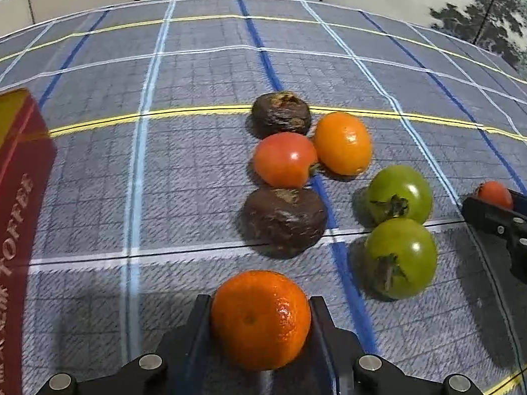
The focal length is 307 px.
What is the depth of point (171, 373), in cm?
7.3
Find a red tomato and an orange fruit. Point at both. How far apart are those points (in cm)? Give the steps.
Red tomato: pixel (285, 159), depth: about 15.0 cm
Orange fruit: pixel (344, 143), depth: about 16.0 cm
Gap in the image plane: about 3.6 cm
Depth gap = 16.0 - 15.0 = 1.0 cm
Total distance = sqrt(gap in the image plane^2 + depth gap^2) = sqrt(3.6^2 + 1.0^2) = 3.7 cm
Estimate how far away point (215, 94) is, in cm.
21.8
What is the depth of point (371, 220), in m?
0.165
